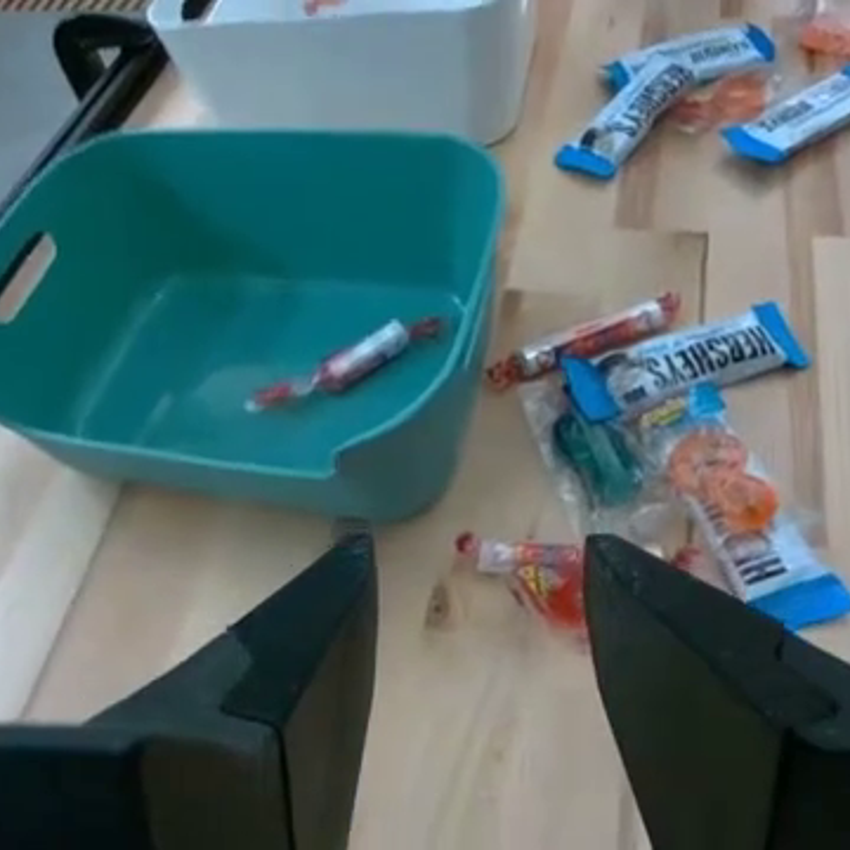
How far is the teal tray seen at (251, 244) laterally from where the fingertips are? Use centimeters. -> Left: 8.7 centimeters.
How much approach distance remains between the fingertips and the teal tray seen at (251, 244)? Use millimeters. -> 269 millimeters.
